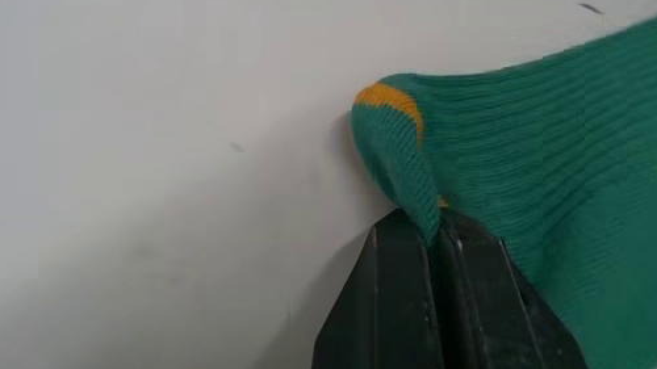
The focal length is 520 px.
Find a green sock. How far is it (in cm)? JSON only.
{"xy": [627, 159], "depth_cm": 12.1}
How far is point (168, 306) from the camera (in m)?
0.09
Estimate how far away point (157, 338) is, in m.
0.09
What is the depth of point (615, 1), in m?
0.17
